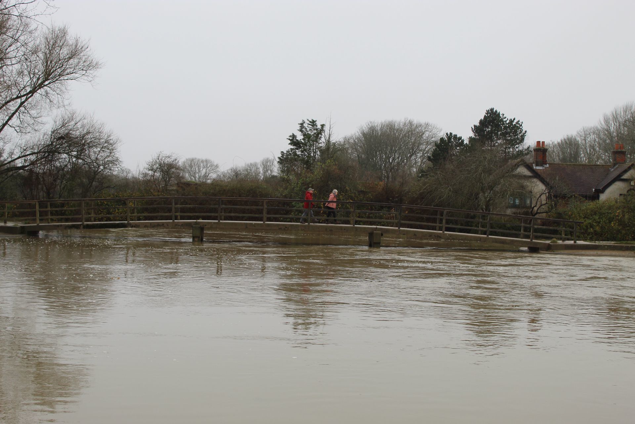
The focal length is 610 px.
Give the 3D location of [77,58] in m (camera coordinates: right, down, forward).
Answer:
(-13.65, -8.75, 34.81)

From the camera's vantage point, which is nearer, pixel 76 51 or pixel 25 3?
pixel 25 3

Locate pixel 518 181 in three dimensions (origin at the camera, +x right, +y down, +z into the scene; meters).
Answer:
(12.26, -1.87, 37.34)

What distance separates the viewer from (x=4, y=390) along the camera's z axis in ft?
15.9

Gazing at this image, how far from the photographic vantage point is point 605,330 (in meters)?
7.70

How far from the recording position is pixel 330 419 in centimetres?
444

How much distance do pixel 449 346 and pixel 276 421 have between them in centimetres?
280

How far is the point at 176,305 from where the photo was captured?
28.6ft

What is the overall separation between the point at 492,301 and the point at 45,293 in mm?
6878

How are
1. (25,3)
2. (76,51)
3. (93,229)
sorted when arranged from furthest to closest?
(76,51)
(93,229)
(25,3)

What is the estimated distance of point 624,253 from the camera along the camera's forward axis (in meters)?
21.8

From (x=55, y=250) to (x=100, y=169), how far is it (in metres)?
25.8

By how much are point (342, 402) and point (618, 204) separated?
2927cm

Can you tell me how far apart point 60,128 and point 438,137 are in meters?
51.4

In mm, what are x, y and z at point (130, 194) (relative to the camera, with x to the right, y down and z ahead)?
(-11007, -1002, 35969)

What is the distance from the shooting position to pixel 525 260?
57.7 feet

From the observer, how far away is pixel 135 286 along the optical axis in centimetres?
1038

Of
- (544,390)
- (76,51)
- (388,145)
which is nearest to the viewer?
(544,390)

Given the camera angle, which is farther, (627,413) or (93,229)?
(93,229)

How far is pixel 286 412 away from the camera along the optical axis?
4.55 m

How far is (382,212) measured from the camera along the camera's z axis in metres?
25.6

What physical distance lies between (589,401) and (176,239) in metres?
18.6

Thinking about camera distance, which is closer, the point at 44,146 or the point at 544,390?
the point at 544,390
